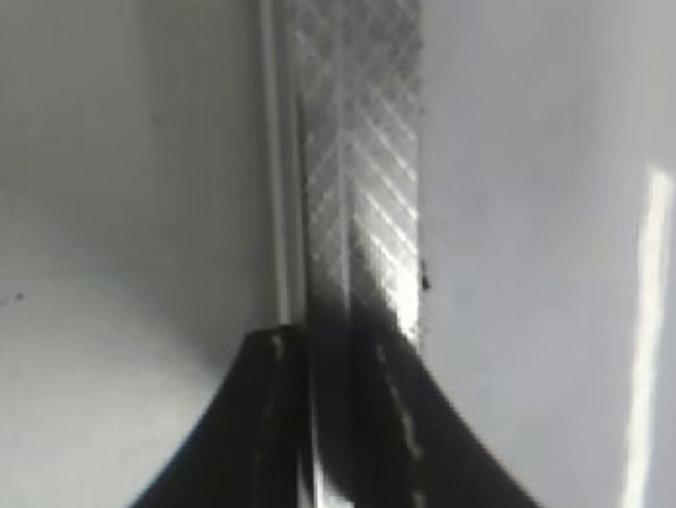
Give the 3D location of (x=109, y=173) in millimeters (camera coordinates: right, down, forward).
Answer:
(-26, -9, 105)

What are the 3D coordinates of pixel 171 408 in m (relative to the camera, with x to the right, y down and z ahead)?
(-0.021, 0.019, 0.122)

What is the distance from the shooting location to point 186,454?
90 millimetres

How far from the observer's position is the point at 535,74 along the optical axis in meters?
0.115

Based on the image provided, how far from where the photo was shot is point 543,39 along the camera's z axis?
113 millimetres

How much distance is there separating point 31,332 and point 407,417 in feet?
0.150

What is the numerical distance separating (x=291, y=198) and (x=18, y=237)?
0.102 feet

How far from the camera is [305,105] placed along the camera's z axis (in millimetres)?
104

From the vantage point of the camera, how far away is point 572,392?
0.137 metres

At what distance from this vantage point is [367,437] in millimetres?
100

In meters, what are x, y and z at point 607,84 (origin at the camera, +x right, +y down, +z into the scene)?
(0.033, -0.021, 0.118)

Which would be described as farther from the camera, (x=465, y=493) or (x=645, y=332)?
(x=645, y=332)

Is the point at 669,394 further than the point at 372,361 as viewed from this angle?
Yes

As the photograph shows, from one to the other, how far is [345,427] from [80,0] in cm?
6.0

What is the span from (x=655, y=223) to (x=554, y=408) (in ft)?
0.095

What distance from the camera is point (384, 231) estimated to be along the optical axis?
0.113m

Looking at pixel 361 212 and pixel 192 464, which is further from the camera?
pixel 361 212

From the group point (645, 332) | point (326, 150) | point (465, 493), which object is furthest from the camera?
point (645, 332)

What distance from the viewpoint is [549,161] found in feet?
0.395

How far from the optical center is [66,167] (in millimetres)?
103

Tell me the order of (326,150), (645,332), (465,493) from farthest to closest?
(645,332) → (326,150) → (465,493)

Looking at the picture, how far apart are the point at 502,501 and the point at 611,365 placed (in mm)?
59

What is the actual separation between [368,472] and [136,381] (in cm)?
3.4
